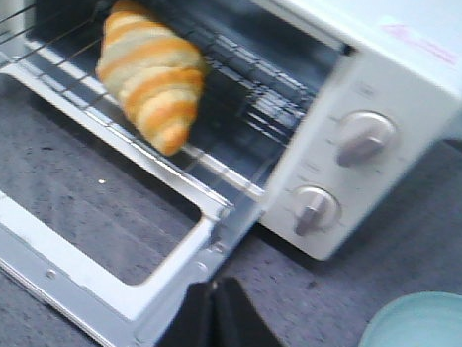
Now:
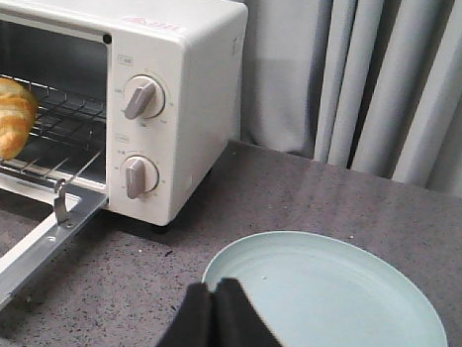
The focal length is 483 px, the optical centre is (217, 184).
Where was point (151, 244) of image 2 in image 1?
[293, 266]
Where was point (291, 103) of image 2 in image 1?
out of view
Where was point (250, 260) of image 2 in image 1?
[407, 321]
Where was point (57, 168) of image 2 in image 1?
[208, 148]
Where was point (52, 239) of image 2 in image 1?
[202, 267]
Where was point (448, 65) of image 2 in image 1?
out of view
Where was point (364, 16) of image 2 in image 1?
out of view
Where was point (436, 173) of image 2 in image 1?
out of view
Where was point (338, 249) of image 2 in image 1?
out of view
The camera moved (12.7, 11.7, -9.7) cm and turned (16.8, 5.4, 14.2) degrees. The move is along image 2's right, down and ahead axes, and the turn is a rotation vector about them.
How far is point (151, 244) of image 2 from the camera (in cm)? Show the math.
Match in image 1: (293, 266)
Lens distortion: small
Corrected for the turn = (293, 266) rotated by (-16.8, -5.4, -14.2) degrees = (290, 402)
Parallax in y = 402 - 244 = 158 px
Pixels from centre = 402 - 184 = 218 px
Depth = (focal length × move down - pixels from centre × move ahead) / parallax = (483 × 11.7 - 218 × (-9.7)) / 158 = (5651.1 - (-2114.6)) / 158 = 7765.7 / 158 = 49.1 cm
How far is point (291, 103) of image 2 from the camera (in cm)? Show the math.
Match in image 1: out of view, so can't triangulate
Depth ≈ 70.8 cm
